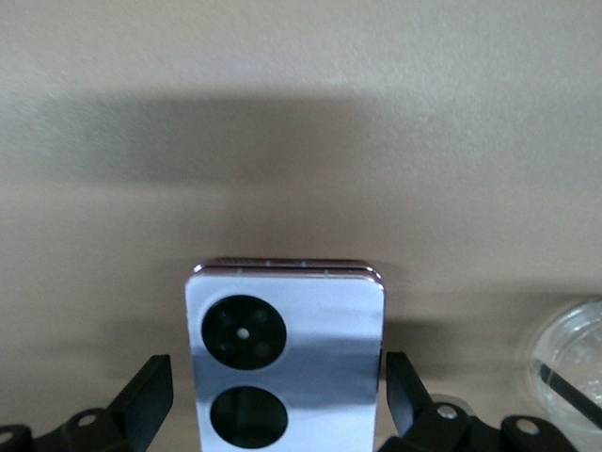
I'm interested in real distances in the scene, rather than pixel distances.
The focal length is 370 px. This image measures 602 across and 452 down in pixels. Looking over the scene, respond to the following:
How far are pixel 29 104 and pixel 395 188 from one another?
0.440 feet

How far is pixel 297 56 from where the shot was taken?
12.0 centimetres

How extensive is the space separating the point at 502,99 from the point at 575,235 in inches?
2.27

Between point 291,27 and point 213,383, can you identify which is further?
point 213,383

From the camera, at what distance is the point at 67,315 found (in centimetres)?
15.2

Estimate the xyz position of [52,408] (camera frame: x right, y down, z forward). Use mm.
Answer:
(-115, 83, 165)

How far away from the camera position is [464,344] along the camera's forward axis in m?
0.147

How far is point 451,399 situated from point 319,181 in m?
0.106

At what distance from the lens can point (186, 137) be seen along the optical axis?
129 millimetres

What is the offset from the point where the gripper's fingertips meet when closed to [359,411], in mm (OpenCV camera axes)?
(33, 14, -20)

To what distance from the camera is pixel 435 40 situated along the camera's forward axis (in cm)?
11.7

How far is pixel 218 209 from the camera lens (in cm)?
13.6

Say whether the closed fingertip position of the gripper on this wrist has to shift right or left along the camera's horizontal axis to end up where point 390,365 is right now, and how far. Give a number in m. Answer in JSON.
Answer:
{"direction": "right", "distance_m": 0.044}

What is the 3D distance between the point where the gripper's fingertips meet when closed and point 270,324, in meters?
0.038

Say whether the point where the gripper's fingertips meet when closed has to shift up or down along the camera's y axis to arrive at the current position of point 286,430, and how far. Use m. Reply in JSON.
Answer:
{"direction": "down", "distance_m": 0.023}

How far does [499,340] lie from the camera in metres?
0.146

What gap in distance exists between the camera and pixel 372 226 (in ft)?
0.444

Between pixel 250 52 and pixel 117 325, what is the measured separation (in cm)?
12.1

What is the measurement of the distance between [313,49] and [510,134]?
0.073 m

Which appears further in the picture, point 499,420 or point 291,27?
point 499,420

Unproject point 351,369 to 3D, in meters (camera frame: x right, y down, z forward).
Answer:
(0.018, 0.054, 0.139)

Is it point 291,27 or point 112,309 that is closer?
point 291,27

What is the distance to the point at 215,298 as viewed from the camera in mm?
133

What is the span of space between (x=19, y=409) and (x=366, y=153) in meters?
0.192

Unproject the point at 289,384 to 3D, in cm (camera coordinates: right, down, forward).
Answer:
(-0.5, 6.1, 14.1)
